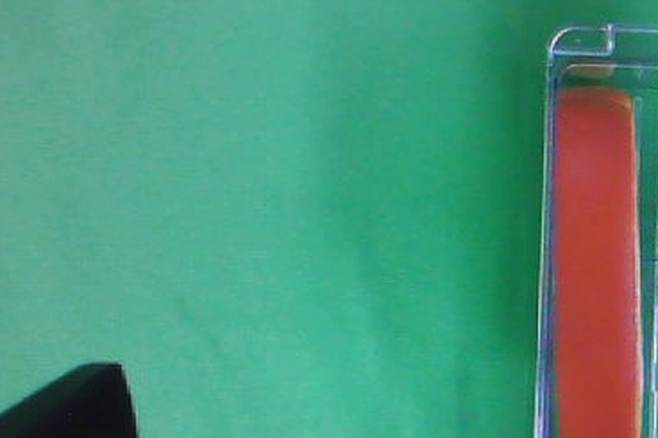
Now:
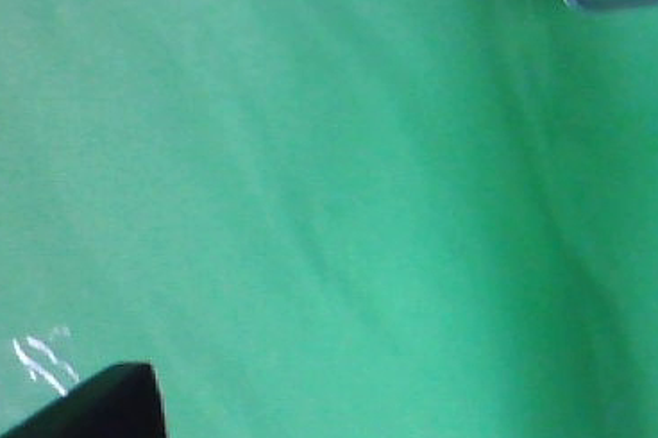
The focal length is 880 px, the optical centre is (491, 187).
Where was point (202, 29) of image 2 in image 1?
out of view
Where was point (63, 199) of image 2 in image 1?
out of view
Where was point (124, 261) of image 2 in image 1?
out of view
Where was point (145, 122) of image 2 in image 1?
out of view
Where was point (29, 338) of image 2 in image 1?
out of view
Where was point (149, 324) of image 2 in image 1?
out of view
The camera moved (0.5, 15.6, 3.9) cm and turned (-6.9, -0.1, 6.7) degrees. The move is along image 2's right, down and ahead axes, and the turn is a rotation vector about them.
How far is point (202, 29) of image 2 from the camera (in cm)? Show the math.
In image 1: out of view, so can't triangulate
Depth ≈ 31.1 cm
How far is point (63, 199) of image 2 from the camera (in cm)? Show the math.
In image 1: out of view, so can't triangulate
Depth ≈ 31.8 cm
